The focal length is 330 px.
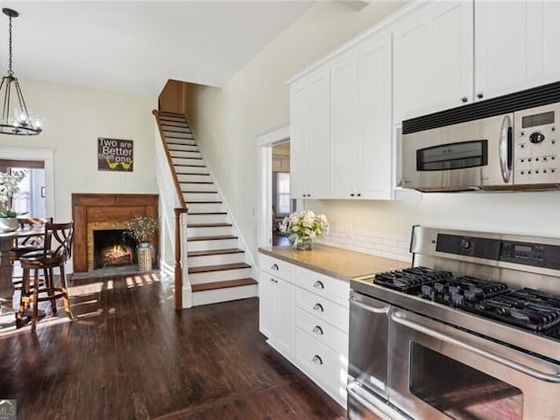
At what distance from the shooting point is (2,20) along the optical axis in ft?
11.8

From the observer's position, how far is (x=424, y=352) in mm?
1607

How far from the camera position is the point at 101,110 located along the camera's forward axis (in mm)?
6163

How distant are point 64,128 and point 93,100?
0.75 metres

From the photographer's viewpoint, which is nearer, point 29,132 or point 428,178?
point 428,178

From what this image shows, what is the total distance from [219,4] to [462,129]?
9.28 feet

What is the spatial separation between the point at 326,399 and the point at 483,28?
2.38 meters

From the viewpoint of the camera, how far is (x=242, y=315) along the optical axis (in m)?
3.85

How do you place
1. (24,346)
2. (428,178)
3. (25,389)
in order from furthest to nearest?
(24,346) > (25,389) > (428,178)

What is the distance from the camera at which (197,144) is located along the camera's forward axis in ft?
23.7

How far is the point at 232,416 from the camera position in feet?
6.87

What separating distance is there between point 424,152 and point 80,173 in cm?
614

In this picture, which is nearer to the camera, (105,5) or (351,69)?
(351,69)

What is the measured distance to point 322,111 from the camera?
2.74 metres

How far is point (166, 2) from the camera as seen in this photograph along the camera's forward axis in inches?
129

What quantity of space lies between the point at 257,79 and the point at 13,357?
410 cm

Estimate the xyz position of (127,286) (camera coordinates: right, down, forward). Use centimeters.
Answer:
(-240, 120, 509)

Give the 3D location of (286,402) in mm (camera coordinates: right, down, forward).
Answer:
(42, 1315, 2243)

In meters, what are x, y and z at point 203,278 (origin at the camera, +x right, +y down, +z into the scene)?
(-1.05, 0.94, 4.46)

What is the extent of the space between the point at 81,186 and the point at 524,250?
6586mm

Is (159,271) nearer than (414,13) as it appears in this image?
No

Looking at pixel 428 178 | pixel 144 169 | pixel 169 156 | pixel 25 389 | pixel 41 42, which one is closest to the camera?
pixel 428 178

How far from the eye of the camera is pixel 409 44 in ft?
6.53
